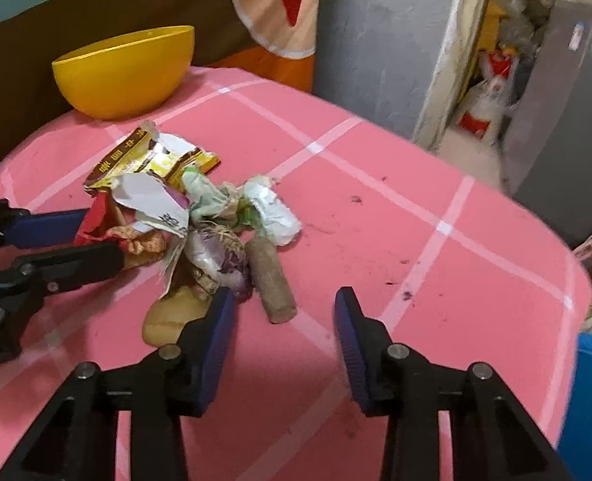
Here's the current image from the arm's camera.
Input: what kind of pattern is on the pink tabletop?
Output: pale crossing lines, like a plaid
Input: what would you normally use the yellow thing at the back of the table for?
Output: holding or serving food
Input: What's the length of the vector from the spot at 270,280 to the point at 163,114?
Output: 0.175 meters
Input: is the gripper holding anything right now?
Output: no, its fingers are open and don't seem to be gripping anything.
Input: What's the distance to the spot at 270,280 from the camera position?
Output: 0.126 meters
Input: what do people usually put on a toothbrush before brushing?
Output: toothpaste
